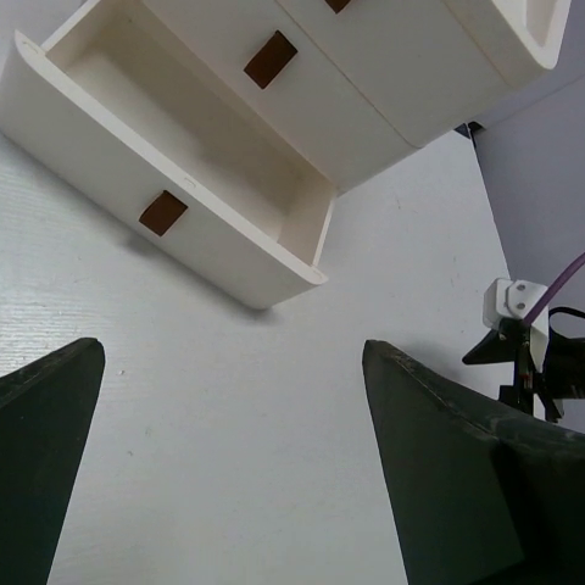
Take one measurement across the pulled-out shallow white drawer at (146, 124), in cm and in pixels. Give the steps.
Physical size ≈ 23.6 cm
Opposite edges: (42, 46), (318, 253)
Size in pixels = √((318 − 42)² + (253 − 46)²) = 345 px
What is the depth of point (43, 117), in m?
0.308
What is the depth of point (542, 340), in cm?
43.8
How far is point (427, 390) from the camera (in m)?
0.100
